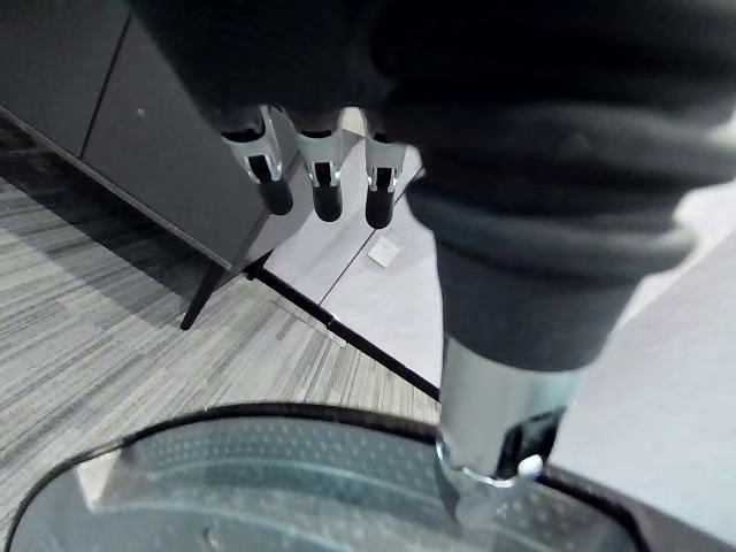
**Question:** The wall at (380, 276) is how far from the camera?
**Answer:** 1124 millimeters

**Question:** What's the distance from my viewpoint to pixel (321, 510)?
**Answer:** 91 millimeters

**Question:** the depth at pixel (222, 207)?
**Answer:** 635 millimeters

